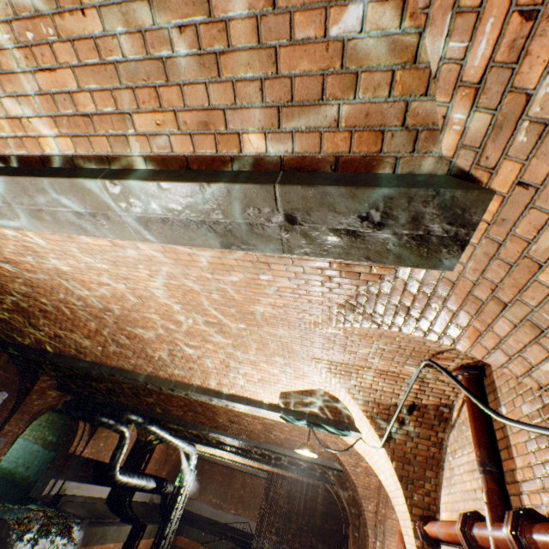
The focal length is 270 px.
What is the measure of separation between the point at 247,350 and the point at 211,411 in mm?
5778

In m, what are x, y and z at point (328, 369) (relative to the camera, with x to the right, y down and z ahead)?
(0.84, 1.46, 4.23)

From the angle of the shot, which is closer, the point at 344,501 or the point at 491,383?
the point at 491,383

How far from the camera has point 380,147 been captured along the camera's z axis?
1.42 metres

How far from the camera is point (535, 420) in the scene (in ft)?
7.68

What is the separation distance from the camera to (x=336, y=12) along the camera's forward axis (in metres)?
1.18

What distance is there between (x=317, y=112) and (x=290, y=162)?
0.29 m

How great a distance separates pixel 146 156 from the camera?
182cm

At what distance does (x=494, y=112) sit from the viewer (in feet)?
3.72

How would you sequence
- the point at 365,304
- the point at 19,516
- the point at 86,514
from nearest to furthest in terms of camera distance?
the point at 365,304 → the point at 19,516 → the point at 86,514

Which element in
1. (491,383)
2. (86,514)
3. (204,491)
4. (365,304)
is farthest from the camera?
(204,491)

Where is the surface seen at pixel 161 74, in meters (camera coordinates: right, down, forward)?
(-0.62, -1.10, 1.51)

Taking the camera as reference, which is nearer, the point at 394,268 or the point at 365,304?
the point at 394,268

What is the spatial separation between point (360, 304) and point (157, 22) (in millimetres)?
2442

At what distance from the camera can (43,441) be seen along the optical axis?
15172 millimetres

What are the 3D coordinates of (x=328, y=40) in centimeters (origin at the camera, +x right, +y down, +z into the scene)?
(25, -106, 124)

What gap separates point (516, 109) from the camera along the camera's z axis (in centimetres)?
108

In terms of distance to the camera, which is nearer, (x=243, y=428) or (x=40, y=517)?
(x=243, y=428)

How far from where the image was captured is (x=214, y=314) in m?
3.95

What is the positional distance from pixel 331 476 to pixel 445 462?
1003 centimetres

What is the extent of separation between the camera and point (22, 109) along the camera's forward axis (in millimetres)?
1864

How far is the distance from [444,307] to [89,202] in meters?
2.68

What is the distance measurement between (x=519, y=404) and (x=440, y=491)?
248cm
